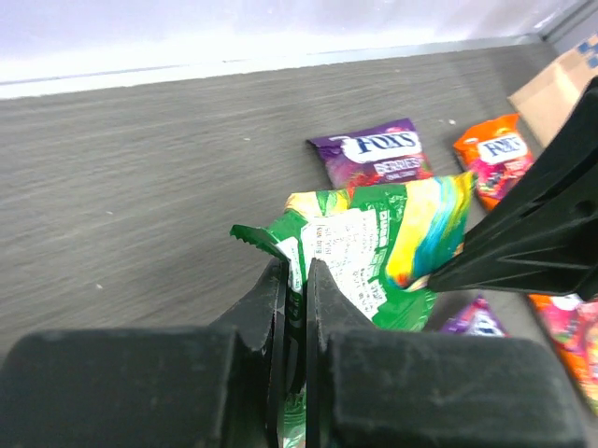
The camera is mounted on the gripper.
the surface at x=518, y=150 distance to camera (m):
0.468
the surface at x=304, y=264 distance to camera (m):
0.132
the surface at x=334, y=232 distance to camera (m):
0.147
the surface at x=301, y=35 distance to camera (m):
0.394
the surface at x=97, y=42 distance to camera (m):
0.286
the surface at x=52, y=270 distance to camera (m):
0.238
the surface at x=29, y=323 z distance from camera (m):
0.223
